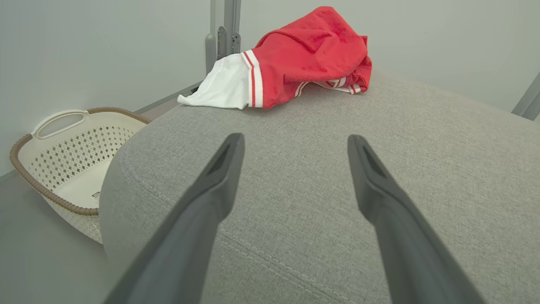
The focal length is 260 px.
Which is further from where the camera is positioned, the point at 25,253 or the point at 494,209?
the point at 25,253

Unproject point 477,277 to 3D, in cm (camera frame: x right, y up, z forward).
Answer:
(17.2, -10.5, 20.6)

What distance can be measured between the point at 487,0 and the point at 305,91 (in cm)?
63.7

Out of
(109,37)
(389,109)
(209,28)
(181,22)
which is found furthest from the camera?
(209,28)

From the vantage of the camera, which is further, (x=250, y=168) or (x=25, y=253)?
(x=25, y=253)

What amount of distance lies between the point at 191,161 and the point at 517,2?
0.867 metres

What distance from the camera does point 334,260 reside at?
0.715 ft

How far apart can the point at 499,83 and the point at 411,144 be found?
2.091 ft

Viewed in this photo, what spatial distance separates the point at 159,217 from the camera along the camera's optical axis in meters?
0.252

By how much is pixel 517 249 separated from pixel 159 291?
304mm

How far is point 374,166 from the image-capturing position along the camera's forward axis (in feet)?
0.283

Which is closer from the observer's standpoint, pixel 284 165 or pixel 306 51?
pixel 284 165

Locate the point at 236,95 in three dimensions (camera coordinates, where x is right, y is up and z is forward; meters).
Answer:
(-0.043, 0.075, 0.340)

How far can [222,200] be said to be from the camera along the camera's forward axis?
0.274 feet

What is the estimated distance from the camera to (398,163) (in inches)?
11.21

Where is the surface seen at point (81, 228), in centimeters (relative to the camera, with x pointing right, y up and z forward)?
(-32.3, -13.1, 46.6)

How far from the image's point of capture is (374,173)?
8.3 cm

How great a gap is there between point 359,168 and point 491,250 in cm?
22.8

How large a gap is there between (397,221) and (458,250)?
21.1 centimetres

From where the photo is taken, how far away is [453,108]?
0.397 meters

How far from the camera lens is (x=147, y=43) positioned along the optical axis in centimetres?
68.2

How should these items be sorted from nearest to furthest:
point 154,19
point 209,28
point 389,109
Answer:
point 389,109 < point 154,19 < point 209,28

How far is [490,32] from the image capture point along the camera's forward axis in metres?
0.623
